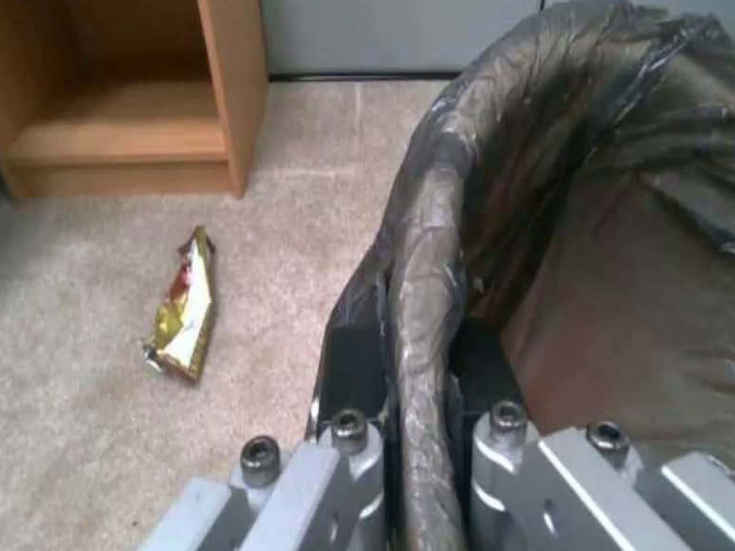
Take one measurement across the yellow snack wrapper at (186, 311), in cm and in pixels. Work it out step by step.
True size: about 17.9 cm
Edges: (168, 370), (210, 241)
Size in pixels = sqrt((210 - 168)^2 + (370 - 241)^2) = 136 px
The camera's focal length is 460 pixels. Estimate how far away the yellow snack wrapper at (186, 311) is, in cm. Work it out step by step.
Distance from the camera = focal length * true size / size in pixels = 460 * 17.9 / 136 = 60.5 cm
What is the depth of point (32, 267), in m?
0.69
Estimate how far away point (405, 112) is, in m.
0.97
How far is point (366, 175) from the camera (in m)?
0.84
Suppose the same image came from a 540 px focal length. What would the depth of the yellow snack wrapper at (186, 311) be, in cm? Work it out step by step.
Distance from the camera = focal length * true size / size in pixels = 540 * 17.9 / 136 = 71.1 cm
